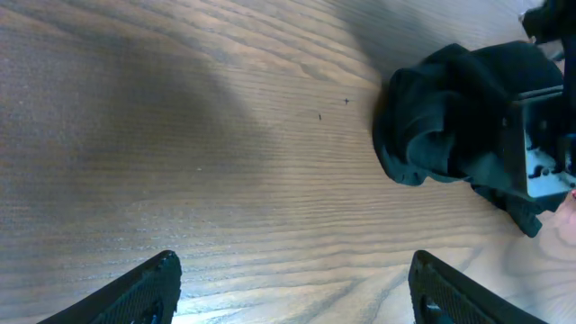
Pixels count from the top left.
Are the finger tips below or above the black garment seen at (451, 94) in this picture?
Below

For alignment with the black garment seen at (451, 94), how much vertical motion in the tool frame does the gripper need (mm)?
13 mm up

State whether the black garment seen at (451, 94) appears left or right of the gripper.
Right

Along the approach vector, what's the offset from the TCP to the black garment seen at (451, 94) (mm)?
191 mm

